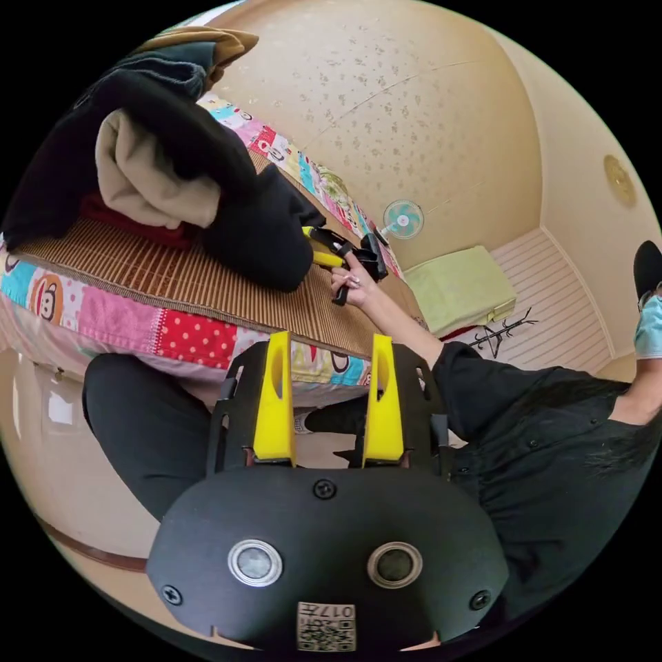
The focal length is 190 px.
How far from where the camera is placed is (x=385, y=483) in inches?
1.82

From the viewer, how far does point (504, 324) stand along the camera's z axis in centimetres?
192.4

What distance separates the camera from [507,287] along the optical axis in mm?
1718

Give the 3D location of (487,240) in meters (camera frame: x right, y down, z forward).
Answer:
(1.997, -1.281, 1.887)

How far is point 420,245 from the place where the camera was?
2.026 m

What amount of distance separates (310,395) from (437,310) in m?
2.153

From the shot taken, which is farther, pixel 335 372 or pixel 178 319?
pixel 335 372

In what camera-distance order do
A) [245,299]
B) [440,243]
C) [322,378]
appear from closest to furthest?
[245,299] < [322,378] < [440,243]

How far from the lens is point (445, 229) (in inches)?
71.00

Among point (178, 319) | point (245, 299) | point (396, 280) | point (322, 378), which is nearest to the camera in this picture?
point (178, 319)

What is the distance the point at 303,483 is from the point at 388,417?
0.137 feet

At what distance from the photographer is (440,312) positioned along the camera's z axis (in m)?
2.108

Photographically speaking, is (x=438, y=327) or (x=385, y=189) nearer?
(x=385, y=189)

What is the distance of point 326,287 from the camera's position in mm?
530

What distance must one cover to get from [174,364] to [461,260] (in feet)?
9.162

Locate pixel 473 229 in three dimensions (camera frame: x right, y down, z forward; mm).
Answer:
(1642, -1295, 1753)

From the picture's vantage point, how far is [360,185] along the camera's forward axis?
1336 mm

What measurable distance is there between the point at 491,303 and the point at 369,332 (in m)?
2.102

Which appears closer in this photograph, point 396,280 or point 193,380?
point 193,380

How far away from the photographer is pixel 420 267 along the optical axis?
2.324 metres

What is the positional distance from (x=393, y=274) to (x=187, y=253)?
131.8cm

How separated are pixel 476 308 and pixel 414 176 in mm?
1558

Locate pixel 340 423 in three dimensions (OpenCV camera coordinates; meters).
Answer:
(0.026, 0.384, 0.835)
